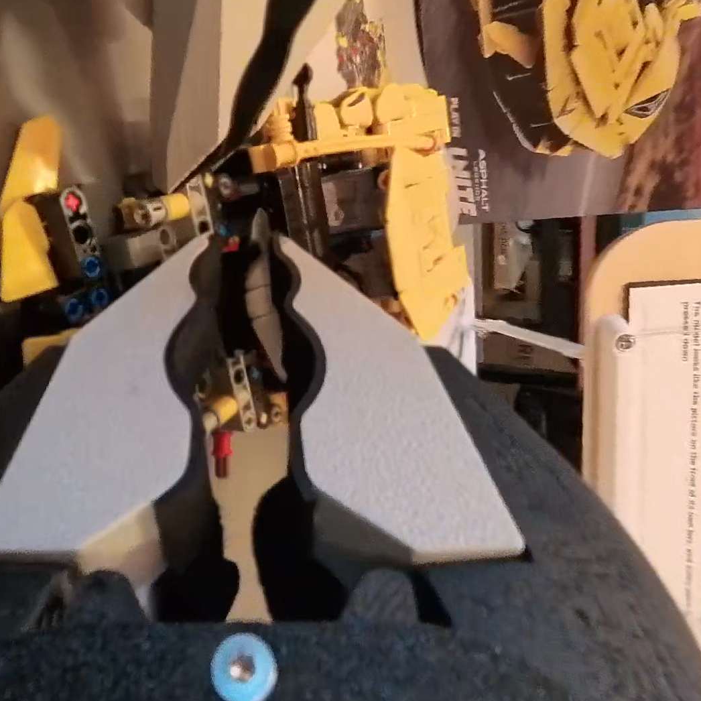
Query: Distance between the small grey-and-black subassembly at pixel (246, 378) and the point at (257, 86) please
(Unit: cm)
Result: Roughly 8.9 centimeters.
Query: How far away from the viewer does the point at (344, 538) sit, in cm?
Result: I'd estimate 7.2 centimeters.
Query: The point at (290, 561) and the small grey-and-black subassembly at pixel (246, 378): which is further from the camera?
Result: The point at (290, 561) is farther.
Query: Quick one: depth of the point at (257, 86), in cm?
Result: Looks like 13.9 centimeters.
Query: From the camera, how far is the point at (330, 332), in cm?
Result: I'd estimate 10.0 centimeters.
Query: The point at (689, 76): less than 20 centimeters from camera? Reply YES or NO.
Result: NO
